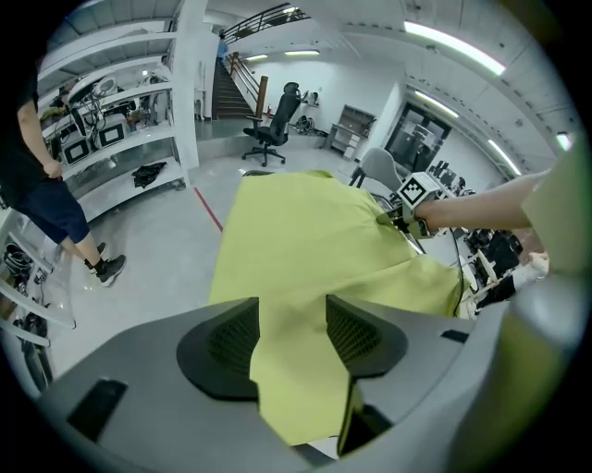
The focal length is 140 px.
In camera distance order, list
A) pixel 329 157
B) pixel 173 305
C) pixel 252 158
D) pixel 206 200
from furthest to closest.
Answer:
pixel 329 157
pixel 252 158
pixel 206 200
pixel 173 305

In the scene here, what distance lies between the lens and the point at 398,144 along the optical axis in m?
4.165

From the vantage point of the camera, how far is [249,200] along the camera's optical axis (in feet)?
1.109

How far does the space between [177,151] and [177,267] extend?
1.520 metres

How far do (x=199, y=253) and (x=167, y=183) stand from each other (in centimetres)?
108.2

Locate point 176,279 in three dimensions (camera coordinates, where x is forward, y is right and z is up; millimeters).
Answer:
(715, -748, -306)

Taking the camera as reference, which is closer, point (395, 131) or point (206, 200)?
point (206, 200)

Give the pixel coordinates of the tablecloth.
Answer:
[314, 241]

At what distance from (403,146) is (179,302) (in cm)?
708.1

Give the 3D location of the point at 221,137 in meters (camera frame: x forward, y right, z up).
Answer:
(1.719, -1.068, 1.425)

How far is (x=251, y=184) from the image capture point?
387 mm

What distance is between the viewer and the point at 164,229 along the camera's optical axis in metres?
0.899

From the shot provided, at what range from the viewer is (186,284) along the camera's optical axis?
722 millimetres

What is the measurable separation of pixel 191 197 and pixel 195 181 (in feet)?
1.011

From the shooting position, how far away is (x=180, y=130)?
3.608 ft

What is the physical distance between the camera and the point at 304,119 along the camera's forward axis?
2891 millimetres

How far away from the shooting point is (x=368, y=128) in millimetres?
2717

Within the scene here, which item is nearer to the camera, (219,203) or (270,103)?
(219,203)
